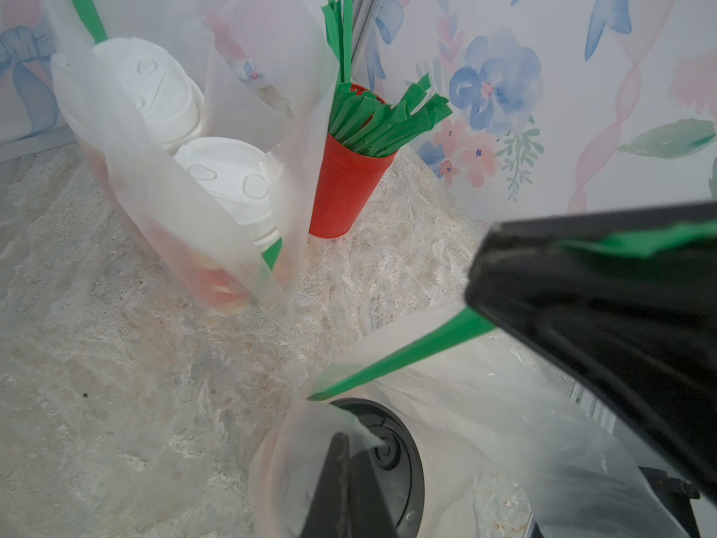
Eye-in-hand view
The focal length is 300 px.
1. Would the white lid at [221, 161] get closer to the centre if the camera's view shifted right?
No.
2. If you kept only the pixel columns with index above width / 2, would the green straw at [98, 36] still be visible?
No.
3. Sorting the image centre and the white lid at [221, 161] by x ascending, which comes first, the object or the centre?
The object.
